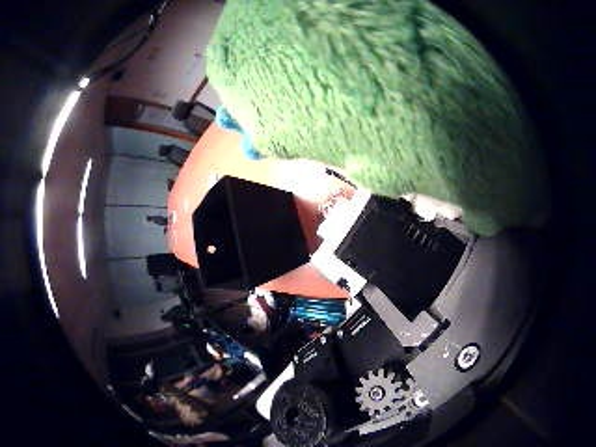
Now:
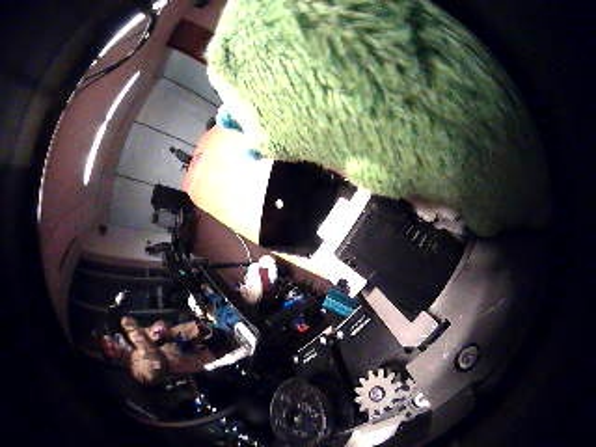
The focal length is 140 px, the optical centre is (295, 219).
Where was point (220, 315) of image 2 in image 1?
[231, 351]
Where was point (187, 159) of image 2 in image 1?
[164, 221]
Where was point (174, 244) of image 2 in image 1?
[185, 305]
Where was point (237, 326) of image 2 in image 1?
[245, 356]
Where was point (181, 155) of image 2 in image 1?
[158, 220]
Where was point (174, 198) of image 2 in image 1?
[167, 262]
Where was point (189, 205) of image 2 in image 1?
[183, 264]
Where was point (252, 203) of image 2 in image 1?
hidden
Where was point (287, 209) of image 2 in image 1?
[221, 249]
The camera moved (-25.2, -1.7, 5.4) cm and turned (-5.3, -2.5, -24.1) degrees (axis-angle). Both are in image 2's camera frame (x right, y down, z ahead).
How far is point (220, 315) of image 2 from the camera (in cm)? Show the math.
Same point in image 1: (231, 351)
Lens distortion: too large to triangulate
Estimated depth ≈ 69.0 cm
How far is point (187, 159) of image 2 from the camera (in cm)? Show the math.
Same point in image 1: (164, 221)
Lens distortion: too large to triangulate
Estimated depth ≈ 367.5 cm
